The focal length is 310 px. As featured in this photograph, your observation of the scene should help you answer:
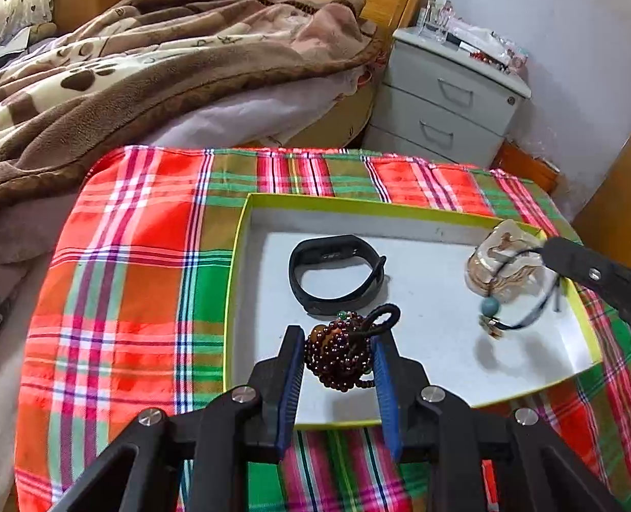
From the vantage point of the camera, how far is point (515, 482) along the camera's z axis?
0.045 m

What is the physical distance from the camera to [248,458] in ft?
0.212

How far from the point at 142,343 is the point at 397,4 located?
124.4cm

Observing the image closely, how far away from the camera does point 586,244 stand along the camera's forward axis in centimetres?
97.4

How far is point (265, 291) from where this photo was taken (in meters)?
0.203

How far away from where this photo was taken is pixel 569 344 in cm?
20.3

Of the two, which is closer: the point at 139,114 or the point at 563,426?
the point at 563,426

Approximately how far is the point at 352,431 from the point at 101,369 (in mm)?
150

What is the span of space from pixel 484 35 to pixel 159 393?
3.729 ft

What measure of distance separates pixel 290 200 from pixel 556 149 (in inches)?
52.55

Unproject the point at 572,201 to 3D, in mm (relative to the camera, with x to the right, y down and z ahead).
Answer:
(1160, -248, 1063)

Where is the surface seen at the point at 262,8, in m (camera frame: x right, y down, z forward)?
(-0.184, -0.777, 0.757)

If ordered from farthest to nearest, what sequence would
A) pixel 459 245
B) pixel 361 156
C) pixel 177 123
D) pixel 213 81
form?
pixel 213 81, pixel 177 123, pixel 361 156, pixel 459 245

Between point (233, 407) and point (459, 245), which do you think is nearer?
point (233, 407)

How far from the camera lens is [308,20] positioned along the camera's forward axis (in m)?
0.737

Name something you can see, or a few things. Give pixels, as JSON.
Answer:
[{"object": "brown paw-print blanket", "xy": [86, 81]}, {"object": "black rubber fitness band", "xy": [336, 273]}, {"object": "thin black cord necklace", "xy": [520, 311]}, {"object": "bunched dark red beaded bracelet", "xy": [339, 352]}]

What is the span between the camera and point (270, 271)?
213mm

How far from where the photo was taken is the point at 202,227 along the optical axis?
224mm
